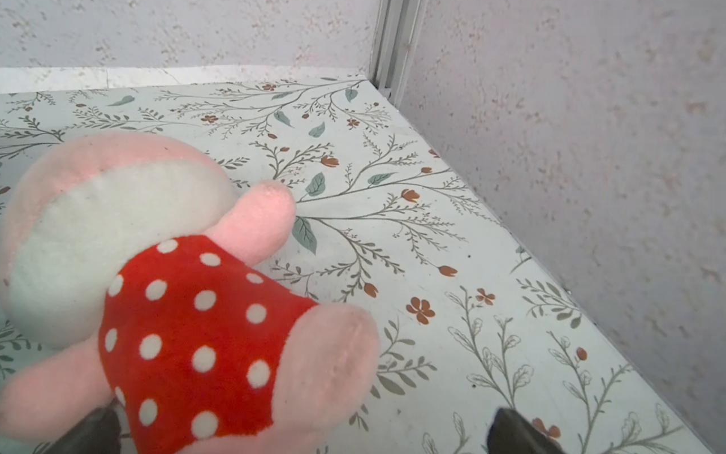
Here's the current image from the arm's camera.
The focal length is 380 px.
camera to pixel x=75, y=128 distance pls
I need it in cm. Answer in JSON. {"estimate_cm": 30.0}
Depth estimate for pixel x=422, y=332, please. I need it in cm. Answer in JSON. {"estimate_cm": 22.8}
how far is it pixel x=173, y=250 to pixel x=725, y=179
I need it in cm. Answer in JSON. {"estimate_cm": 30.3}
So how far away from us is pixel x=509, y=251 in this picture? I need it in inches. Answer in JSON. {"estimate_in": 11.5}
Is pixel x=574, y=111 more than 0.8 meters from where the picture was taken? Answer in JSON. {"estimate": false}
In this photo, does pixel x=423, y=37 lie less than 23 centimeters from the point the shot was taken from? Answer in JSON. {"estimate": false}
